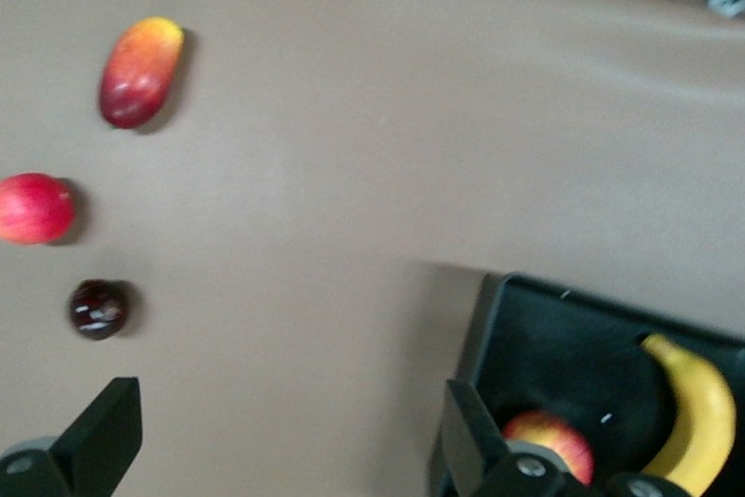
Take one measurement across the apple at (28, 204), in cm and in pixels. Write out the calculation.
Real size ≈ 7.1 cm
Edge pixels: (28, 173), (28, 243)
Size in the image = 243 − 173 = 70 px
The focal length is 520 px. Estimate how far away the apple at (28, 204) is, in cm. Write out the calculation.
Distance from the camera = focal length × real size / size in the image = 520 × 7.1 / 70 = 52.7 cm
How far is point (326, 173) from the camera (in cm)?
53.3
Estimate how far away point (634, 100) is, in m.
0.501
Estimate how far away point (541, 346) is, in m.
0.509
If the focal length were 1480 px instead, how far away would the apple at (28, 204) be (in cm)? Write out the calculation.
Distance from the camera = focal length × real size / size in the image = 1480 × 7.1 / 70 = 150.1 cm
